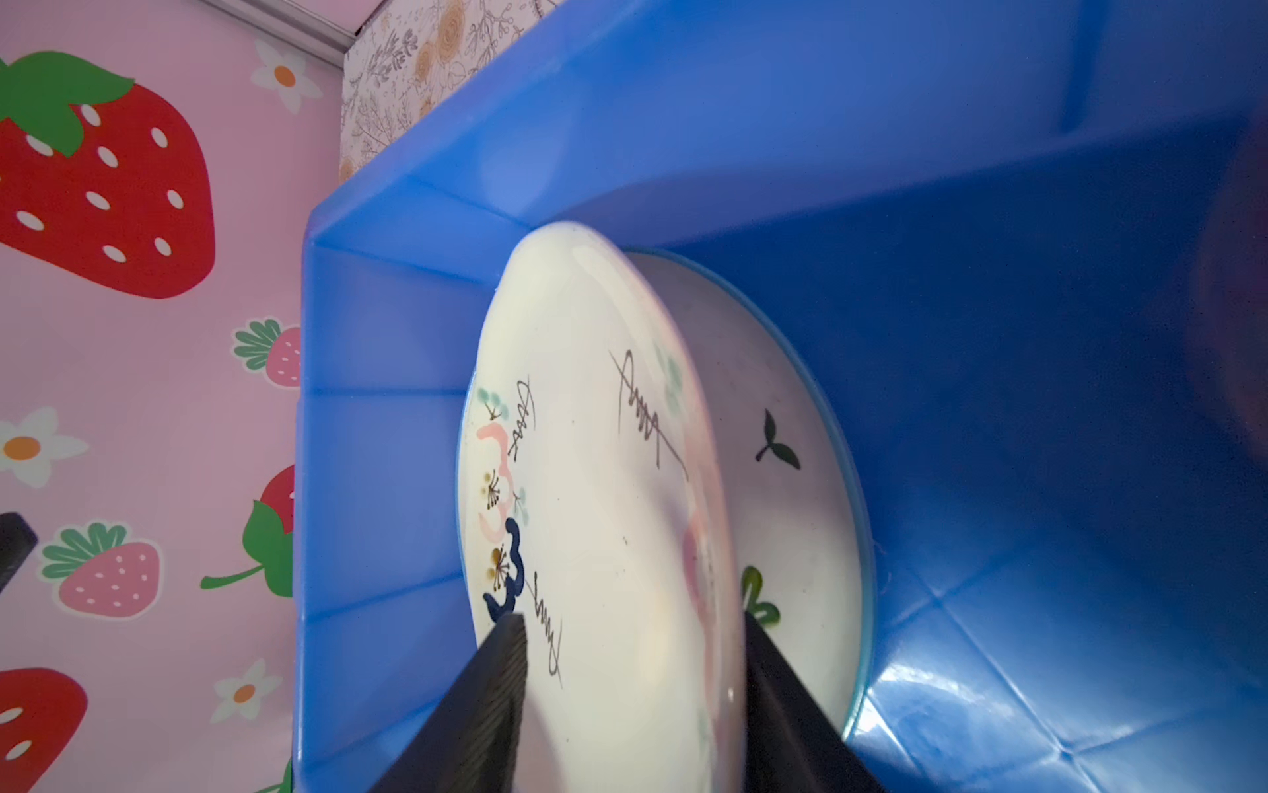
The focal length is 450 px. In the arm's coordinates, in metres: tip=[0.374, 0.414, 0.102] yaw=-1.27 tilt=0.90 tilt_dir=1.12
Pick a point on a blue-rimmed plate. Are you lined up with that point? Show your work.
Blue-rimmed plate: at (790, 494)
Spot straight below the gripper: (760, 568)
Offset right in the picture ≈ 0.011 m
Offset up in the picture ≈ 0.023 m
Picture right, in the arm's axes = (cos(yaw), sin(yaw)) = (cos(-1.27), sin(-1.27)) = (0.296, -0.955)
Picture up, in the arm's axes = (-sin(yaw), cos(yaw)) = (0.955, 0.296)
Move = offset right × picture right + offset up × picture up = 0.011 × (0.296, -0.955) + 0.023 × (0.955, 0.296) = (0.025, -0.004) m
Target = tip + move = (0.374, 0.414) + (0.025, -0.004) = (0.399, 0.410) m
Distance to move = √(0.025² + (-0.004)²) = 0.025 m
Lined up (within 0.02 m)? 0.025 ≥ 0.02, so no
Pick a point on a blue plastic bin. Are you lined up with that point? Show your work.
Blue plastic bin: at (961, 343)
Spot straight below the gripper: (760, 568)
Offset right in the picture ≈ 0.055 m
Offset up in the picture ≈ 0.063 m
Picture right, in the arm's axes = (cos(yaw), sin(yaw)) = (cos(-1.27), sin(-1.27)) = (0.296, -0.955)
Picture up, in the arm's axes = (-sin(yaw), cos(yaw)) = (0.955, 0.296)
Move = offset right × picture right + offset up × picture up = 0.055 × (0.296, -0.955) + 0.063 × (0.955, 0.296) = (0.076, -0.034) m
Target = tip + move = (0.374, 0.414) + (0.076, -0.034) = (0.450, 0.380) m
Distance to move = √(0.076² + (-0.034)²) = 0.083 m
Lined up (within 0.02 m)? 0.083 ≥ 0.02, so no
